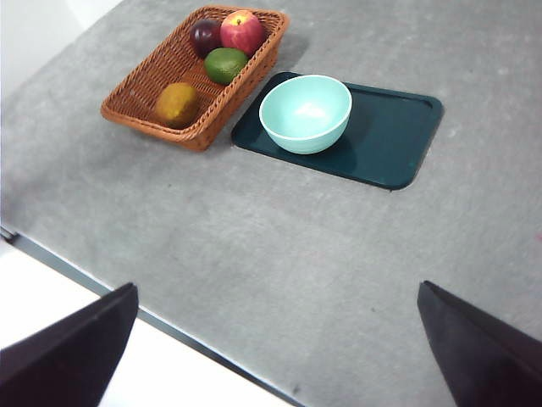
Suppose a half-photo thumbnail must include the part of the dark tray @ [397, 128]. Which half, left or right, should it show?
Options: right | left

right

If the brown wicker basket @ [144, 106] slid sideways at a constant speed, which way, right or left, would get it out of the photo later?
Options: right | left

right

